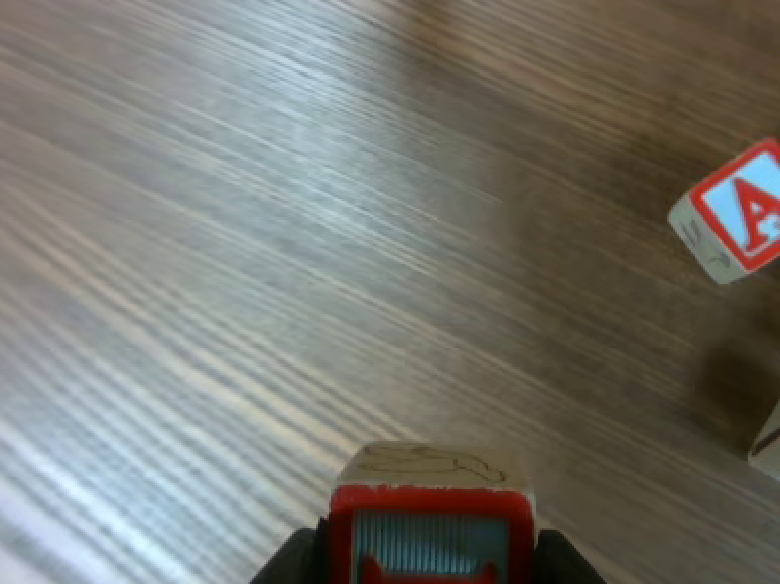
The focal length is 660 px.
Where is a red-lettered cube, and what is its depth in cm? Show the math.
Location: (430, 502)
Opposite edges: (332, 561), (529, 567)
Span in the image = √((529 - 332)² + (567 - 561)²) = 197 px
Real span ≈ 2.6 cm
Depth = focal length · real span / span in the image = 660 · 2.6 / 197 = 8.7 cm
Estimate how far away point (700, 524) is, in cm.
21.3
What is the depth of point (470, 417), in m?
0.226
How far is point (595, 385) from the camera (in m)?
0.220
